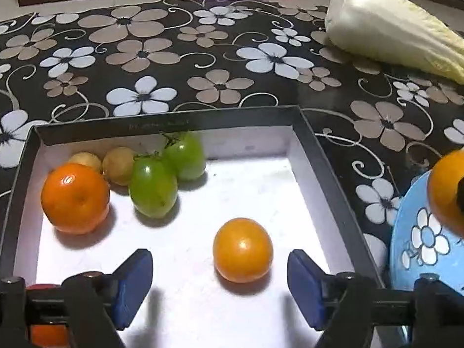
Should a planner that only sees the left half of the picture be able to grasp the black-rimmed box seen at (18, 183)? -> Yes.
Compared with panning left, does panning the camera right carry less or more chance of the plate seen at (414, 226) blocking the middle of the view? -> More.
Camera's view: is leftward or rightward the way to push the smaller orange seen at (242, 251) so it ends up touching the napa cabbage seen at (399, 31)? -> Rightward.
